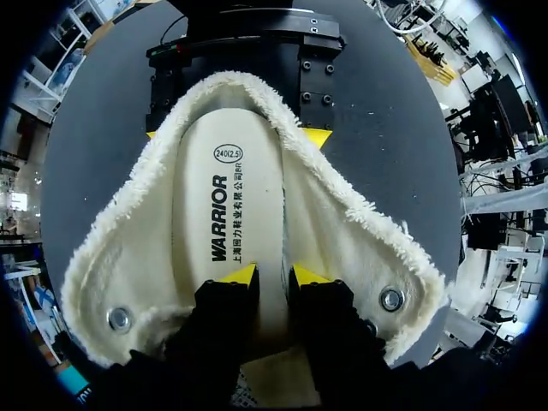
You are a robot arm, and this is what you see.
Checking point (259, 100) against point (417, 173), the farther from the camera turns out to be point (417, 173).
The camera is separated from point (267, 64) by 13.3 centimetres.
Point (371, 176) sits 13.2 centimetres from the camera.
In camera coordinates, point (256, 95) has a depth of 8.7 centimetres.
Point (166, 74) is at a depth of 8.2 centimetres.
